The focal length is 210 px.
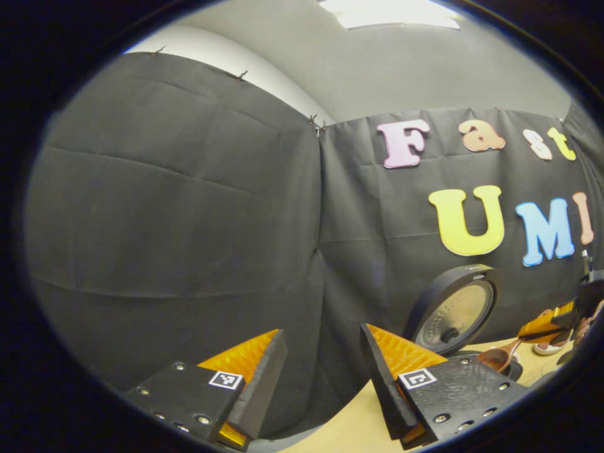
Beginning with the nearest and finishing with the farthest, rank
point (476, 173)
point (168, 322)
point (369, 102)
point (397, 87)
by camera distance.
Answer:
point (168, 322), point (476, 173), point (397, 87), point (369, 102)

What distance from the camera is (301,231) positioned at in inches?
36.48

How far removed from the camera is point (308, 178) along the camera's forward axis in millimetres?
1016

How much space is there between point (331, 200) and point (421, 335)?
817 millimetres

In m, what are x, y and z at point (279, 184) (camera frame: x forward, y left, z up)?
(0.871, 0.101, 0.210)

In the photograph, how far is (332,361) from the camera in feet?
2.581

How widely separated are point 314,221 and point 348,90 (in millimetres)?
2317

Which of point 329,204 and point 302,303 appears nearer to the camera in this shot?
point 302,303

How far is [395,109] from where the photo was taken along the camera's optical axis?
2168mm

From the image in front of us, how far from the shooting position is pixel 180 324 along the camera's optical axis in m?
0.420

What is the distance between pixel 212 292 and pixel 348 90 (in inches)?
111.31

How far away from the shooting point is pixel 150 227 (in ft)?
1.399

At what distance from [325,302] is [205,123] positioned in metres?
1.010

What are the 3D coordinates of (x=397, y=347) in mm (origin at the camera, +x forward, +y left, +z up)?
(102, -63, -95)

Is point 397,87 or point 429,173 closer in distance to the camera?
point 429,173

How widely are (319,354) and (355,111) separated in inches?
126.69

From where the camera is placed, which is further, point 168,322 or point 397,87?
point 397,87

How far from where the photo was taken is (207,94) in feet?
1.926

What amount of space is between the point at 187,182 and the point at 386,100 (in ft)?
9.105

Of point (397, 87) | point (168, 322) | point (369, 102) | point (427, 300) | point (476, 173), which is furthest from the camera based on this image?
point (369, 102)

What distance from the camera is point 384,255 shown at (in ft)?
2.622

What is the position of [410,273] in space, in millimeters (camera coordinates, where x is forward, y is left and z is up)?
(721, -445, -222)

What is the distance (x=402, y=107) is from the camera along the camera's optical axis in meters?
2.085
